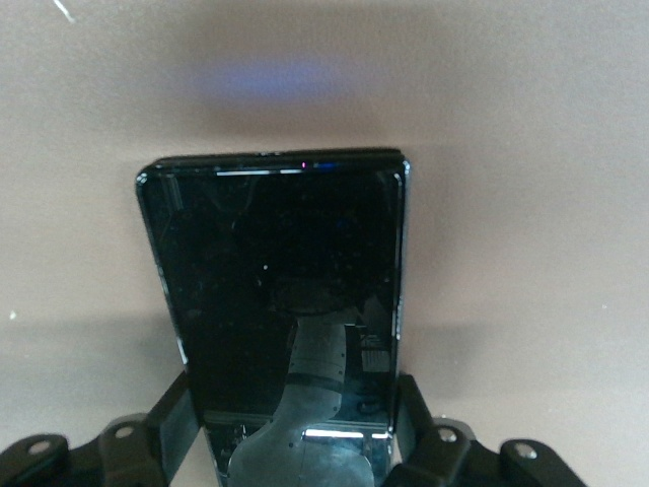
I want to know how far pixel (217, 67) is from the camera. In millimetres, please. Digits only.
96
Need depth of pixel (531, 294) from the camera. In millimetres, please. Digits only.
131
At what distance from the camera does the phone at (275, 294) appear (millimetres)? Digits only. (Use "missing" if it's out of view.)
117
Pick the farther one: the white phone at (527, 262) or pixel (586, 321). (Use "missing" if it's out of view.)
missing
